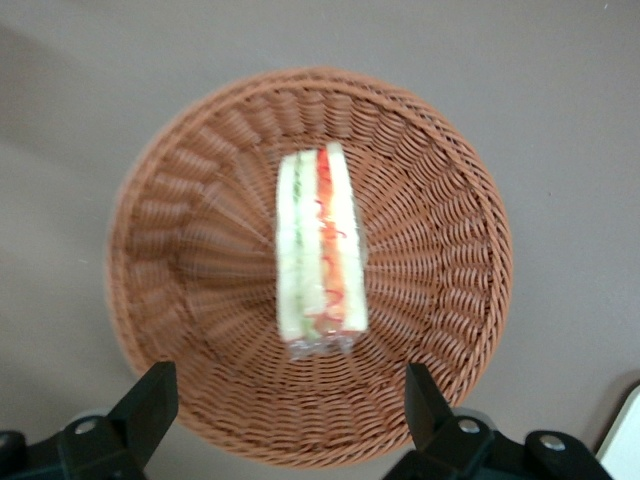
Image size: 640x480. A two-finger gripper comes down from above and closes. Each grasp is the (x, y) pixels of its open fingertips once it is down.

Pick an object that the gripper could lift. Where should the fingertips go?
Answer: [[256, 257], [381, 258]]

